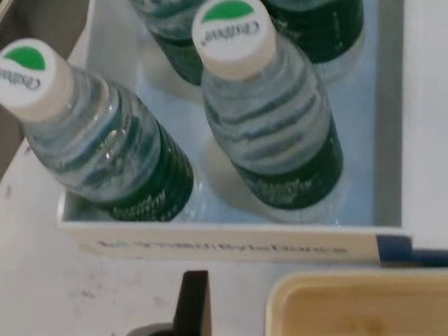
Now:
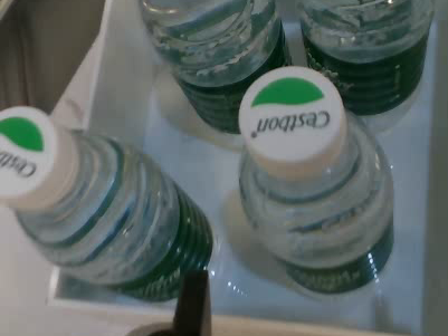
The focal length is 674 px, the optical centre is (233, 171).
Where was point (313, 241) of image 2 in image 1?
[264, 144]
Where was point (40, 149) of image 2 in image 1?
[43, 68]
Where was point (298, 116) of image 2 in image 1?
[235, 27]
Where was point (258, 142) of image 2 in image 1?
[206, 48]
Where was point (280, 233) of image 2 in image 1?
[237, 138]
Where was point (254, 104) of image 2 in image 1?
[202, 21]
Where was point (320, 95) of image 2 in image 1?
[251, 10]
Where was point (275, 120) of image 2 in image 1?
[218, 31]
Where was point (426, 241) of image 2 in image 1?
[374, 168]
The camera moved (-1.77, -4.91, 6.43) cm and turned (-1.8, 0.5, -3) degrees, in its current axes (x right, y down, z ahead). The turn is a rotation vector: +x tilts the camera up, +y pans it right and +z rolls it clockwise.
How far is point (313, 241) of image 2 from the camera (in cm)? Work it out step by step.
Match in image 1: (264, 144)
Lens distortion: small
With the camera's turn undone = (264, 144) rotated by (1.8, -0.5, 3) degrees = (260, 124)
Shift in y = 124 − 241 = -117 px
Pixels from centre = 124 − 171 = -47 px
Depth = (focal length × move down − pixels from centre × move ahead) ÷ shift = (674 × (-4.91) − (-47) × 6.43) ÷ (-117) = (-3309.34 − (-302.21)) ÷ (-117) = -3007.13 ÷ (-117) = 25.7 cm
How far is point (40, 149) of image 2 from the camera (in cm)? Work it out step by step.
Match in image 1: (43, 68)
Lens distortion: small
With the camera's turn undone = (43, 68) rotated by (1.8, -0.5, 3) degrees = (42, 36)
Shift in y = 36 − 149 = -113 px
Pixels from centre = 36 − 171 = -135 px
Depth = (focal length × move down − pixels from centre × move ahead) ÷ shift = (674 × (-4.91) − (-135) × 6.43) ÷ (-113) = (-3309.34 − (-868.05)) ÷ (-113) = -2441.29 ÷ (-113) = 21.6 cm
